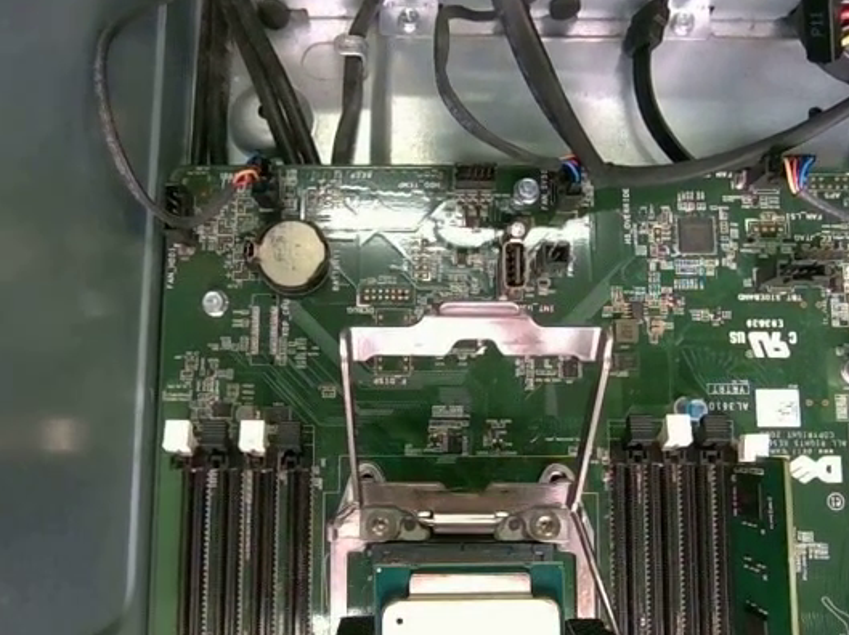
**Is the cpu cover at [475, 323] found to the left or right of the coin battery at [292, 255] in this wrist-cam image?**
Right.

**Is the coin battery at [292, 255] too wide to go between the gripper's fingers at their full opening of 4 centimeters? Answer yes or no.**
No.

